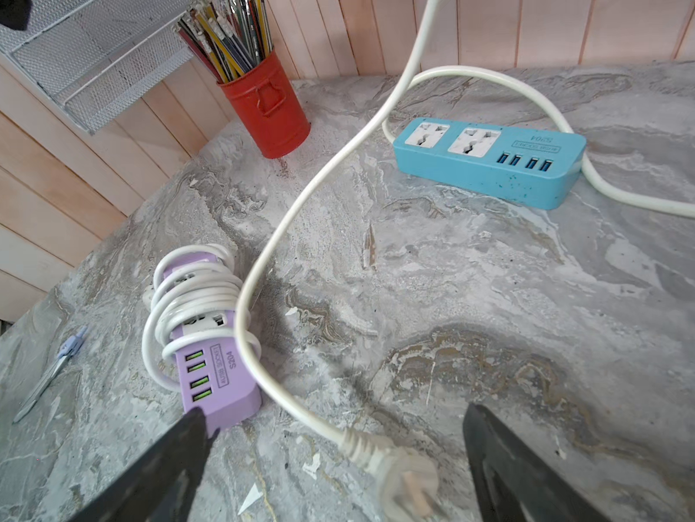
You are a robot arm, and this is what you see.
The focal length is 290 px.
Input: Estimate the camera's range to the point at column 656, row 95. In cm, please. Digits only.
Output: 26.1
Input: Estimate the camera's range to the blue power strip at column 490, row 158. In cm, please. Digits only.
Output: 25.2
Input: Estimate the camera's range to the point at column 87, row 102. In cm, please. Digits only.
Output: 44.9
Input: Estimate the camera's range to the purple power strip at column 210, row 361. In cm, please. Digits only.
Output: 21.8
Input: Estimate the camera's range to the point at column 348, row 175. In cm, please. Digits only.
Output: 36.8
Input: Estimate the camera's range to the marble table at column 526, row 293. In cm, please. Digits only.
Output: 20.9
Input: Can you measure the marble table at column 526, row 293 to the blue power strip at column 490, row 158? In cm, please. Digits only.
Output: 11.2
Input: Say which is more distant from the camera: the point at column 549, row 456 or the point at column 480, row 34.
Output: point at column 480, row 34
